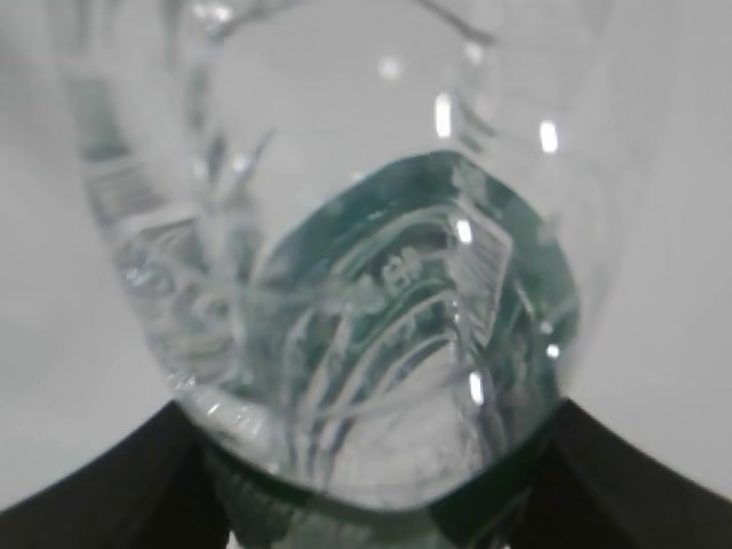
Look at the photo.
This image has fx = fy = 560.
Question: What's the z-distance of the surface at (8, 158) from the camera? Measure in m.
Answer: 0.203

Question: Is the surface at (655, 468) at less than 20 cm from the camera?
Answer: yes

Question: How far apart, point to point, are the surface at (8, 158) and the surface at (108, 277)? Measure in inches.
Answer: 2.7

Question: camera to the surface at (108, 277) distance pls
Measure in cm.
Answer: 25.2

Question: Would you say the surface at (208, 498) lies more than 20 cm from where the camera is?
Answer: no

